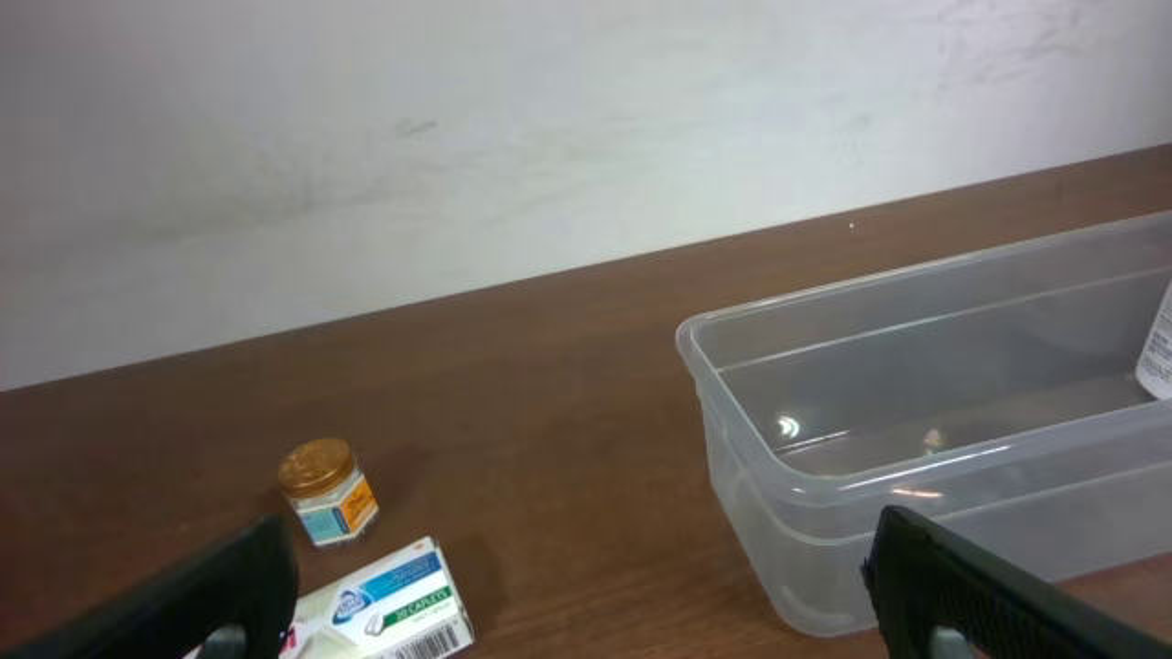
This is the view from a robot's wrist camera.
Query: Which horizontal direction must the jar itself travel to be centred in the picture?
Result: Right
Query: I need the container located at x=925, y=387 at the jar. Do I move it left or right in the picture?
Result: Left
